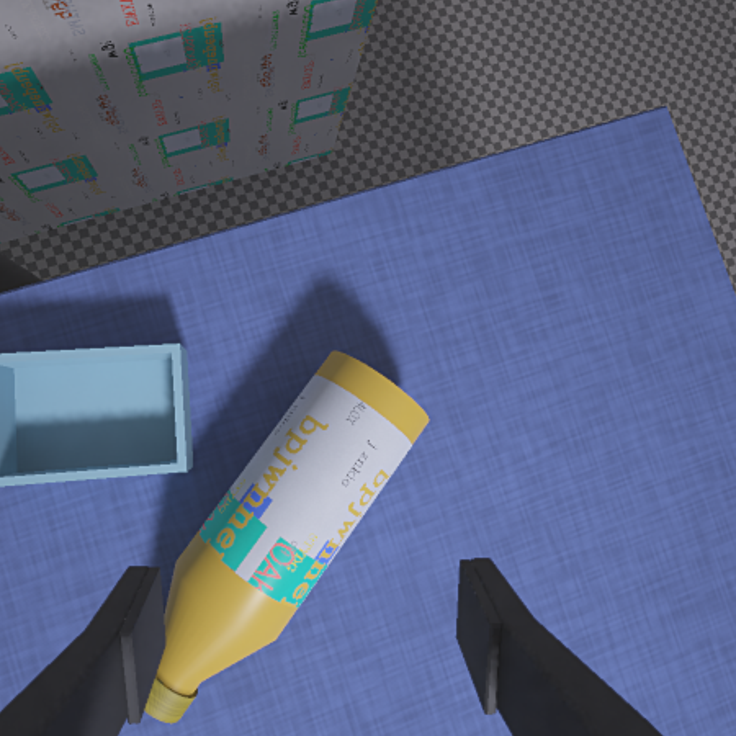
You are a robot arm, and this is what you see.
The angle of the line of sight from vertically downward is 12 degrees.
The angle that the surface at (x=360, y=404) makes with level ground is 12 degrees.
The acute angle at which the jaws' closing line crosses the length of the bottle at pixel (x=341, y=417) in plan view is 52 degrees.
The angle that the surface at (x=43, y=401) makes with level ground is 0 degrees.
